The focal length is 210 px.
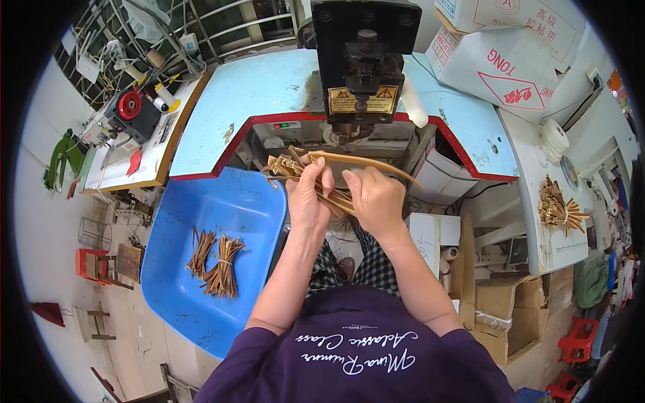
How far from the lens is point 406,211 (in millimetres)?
1040

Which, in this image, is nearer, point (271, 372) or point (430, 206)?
point (271, 372)

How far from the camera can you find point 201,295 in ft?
2.059

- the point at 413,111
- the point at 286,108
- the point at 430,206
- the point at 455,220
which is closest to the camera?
the point at 413,111

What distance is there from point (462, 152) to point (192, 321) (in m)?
0.964

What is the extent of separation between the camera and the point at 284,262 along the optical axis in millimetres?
311

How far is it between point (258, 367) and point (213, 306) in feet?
1.909

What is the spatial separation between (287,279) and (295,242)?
0.065m

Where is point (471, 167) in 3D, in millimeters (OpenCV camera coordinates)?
(346, -96, 418)

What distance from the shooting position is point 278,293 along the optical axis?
0.307 m

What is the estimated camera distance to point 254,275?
0.648m

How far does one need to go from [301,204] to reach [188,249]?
68.5 cm

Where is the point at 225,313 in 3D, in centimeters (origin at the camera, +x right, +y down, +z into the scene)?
(-37.9, 38.5, 59.9)

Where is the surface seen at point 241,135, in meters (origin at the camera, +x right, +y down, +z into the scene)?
(-0.236, -0.188, 0.484)

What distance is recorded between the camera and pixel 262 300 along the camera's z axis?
0.320 meters

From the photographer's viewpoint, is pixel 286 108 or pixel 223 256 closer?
pixel 286 108

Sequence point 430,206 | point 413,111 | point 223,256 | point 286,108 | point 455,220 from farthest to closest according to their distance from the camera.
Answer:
1. point 430,206
2. point 455,220
3. point 223,256
4. point 286,108
5. point 413,111

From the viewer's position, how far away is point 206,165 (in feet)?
1.454

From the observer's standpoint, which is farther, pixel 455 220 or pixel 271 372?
pixel 455 220

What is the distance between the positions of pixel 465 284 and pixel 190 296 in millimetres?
1117

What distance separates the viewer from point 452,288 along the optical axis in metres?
0.782

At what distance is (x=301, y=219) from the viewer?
11.24 inches

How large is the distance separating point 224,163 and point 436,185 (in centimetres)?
84.9
